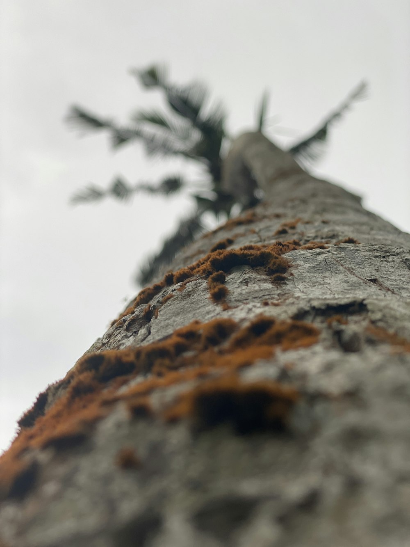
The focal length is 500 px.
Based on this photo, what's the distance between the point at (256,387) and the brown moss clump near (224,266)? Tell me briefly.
Approximately 10.6 centimeters.
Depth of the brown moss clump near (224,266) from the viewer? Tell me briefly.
The depth is 24.1 centimeters.
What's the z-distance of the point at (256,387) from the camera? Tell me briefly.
Its depth is about 14.1 centimeters.
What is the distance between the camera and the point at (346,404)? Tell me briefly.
About 13.7 centimeters.
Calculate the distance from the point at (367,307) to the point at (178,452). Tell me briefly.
I'd say 9.1 centimeters.
